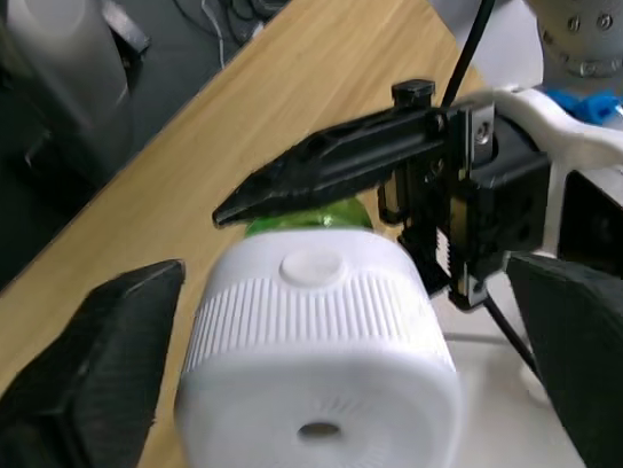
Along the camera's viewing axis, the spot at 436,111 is 141 millimetres out.
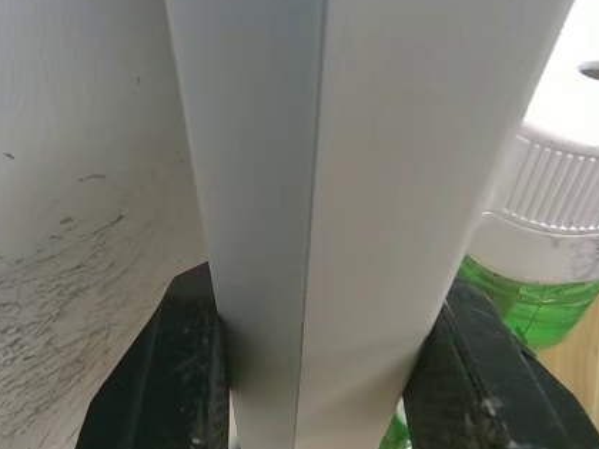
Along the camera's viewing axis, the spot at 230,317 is 70 millimetres out.
